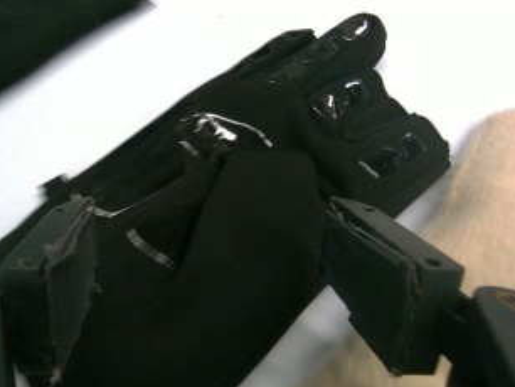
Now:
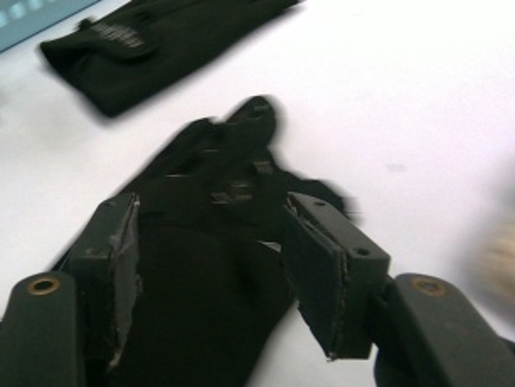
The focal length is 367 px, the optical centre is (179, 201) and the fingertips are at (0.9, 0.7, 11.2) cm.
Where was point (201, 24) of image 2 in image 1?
[9, 28]
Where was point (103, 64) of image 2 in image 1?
out of view
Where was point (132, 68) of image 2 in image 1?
out of view
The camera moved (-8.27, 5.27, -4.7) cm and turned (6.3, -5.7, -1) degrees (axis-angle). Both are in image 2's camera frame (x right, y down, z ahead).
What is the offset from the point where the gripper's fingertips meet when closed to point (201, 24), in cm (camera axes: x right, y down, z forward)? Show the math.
Match in image 1: (9, 28)
Lens distortion: small
Corrected for the turn = (9, 28) rotated by (-6.3, 5.7, 1) degrees = (60, 78)
Disparity in x = 60 − 201 = -141 px
Pixels from centre = 60 − 179 = -119 px
Depth = (focal length × move right − pixels from centre × move ahead) / disparity = (367 × (-8.27) − (-119) × (-4.7)) / (-141) = (-3035.09 − 559.3) / (-141) = -3594.39 / (-141) = 25.5 cm
Right of the camera = (x − centre x) × depth / focal length = (201 − 179) × 25.5 / 367 = 1.5 cm
Down from the camera = (y − centre y) × depth / focal length = (24 − 201) × 25.5 / 367 = -12.3 cm
Offset = (right, down, depth) − fingertips = (1.5, -12.3, 25.5) − (0.9, 0.7, 11.2) = (0.6, -13.0, 14.3) cm
Would closing now pinch that exact spot? no
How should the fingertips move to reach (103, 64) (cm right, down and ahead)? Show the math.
Match in image 1: out of view, so can't triangulate
Depth ≈ 23.0 cm
Right of the camera = (x − centre x) × depth / focal length = (103 − 179) × 23.0 / 367 = -4.8 cm
Down from the camera = (y − centre y) × depth / focal length = (64 − 201) × 23.0 / 367 = -8.6 cm
Offset = (right, down, depth) − fingertips = (-4.8, -8.6, 23.0) − (0.9, 0.7, 11.2) = (-5.7, -9.3, 11.8) cm
Would closing now pinch that exact spot? no
